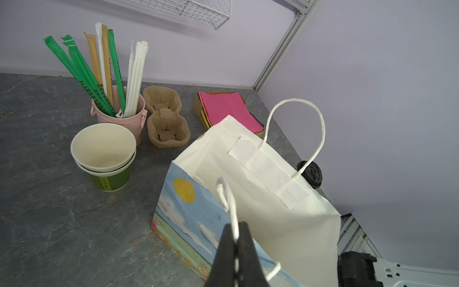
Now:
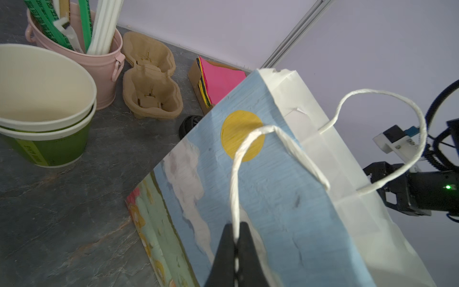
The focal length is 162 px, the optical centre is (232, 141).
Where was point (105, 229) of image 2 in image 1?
[148, 228]
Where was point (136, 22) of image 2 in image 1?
[149, 74]
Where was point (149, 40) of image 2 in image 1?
[160, 89]
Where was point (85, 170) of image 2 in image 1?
[131, 190]
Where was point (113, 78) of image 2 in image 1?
[141, 126]
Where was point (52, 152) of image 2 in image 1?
[114, 182]
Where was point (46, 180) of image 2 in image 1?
[110, 200]
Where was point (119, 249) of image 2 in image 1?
[158, 240]
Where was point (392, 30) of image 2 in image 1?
[360, 34]
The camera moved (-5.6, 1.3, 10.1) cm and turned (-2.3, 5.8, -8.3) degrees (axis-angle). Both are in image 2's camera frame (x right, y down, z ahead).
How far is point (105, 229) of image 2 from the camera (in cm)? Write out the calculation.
In image 1: (148, 228)
Lens distortion: small, but non-square pixels can throw off triangulation
Estimated depth ≈ 22.7 cm
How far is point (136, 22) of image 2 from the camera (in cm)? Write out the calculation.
In image 1: (149, 74)
Lens distortion: small, but non-square pixels can throw off triangulation
Estimated depth ≈ 45.6 cm
